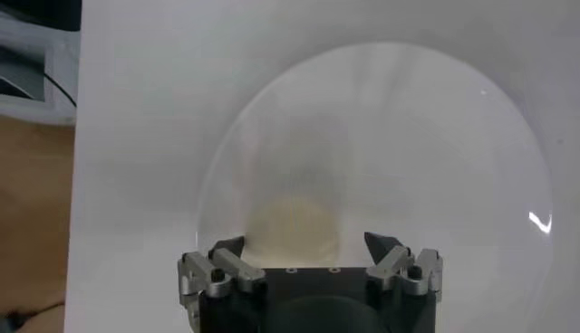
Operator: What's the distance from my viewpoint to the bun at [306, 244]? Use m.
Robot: 0.260
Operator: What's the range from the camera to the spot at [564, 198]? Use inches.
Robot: 11.7
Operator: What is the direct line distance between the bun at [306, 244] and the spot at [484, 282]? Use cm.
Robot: 18.0
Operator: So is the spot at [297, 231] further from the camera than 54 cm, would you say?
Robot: no
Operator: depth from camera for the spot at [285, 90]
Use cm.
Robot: 22.5
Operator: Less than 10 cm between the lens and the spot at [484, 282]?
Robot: no
